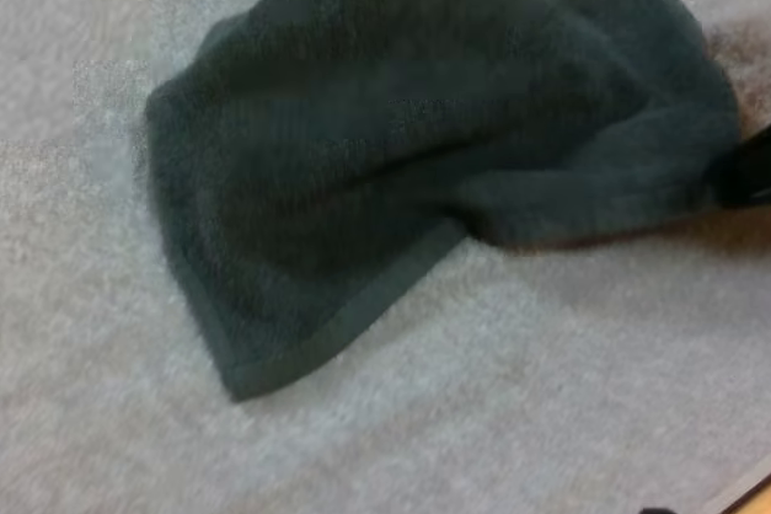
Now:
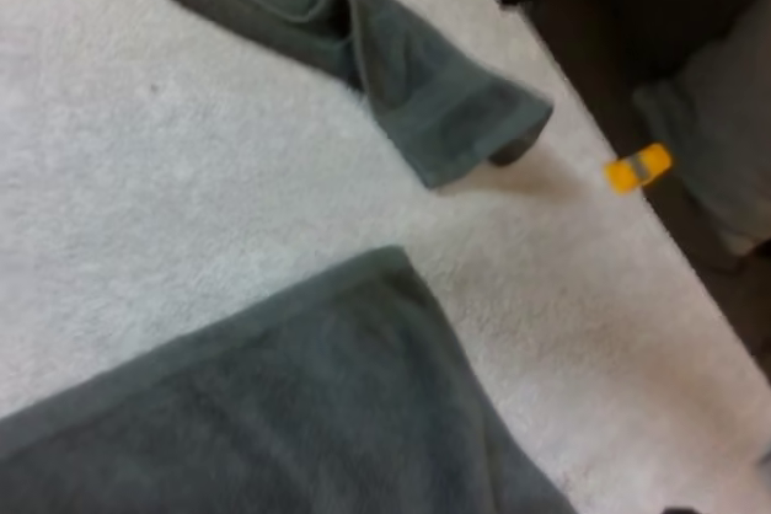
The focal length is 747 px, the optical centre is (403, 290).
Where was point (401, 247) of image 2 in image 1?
out of view
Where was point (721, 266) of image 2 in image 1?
out of view
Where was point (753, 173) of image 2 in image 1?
out of view
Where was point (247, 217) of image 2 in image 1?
out of view
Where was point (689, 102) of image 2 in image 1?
out of view
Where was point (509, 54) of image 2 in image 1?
out of view
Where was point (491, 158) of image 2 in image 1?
out of view
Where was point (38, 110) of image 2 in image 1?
out of view
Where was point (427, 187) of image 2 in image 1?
out of view
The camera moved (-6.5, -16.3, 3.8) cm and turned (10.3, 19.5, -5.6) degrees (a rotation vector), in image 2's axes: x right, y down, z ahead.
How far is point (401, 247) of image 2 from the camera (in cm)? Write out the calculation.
Same point in image 1: out of view, so can't triangulate
Depth by eye ≈ 41.1 cm
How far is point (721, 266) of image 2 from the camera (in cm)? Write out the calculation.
Same point in image 1: out of view, so can't triangulate
Depth by eye ≈ 111.3 cm
